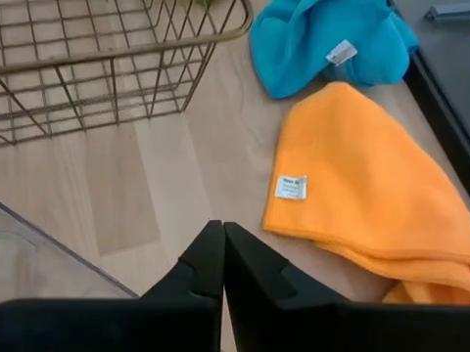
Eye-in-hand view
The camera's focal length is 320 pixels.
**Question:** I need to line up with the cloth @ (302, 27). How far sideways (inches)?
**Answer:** 3 right

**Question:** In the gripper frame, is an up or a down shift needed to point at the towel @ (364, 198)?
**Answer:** down

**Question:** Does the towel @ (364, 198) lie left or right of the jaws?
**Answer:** right

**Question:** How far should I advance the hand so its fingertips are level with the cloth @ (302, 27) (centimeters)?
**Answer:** 22

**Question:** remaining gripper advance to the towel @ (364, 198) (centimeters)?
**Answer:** 13

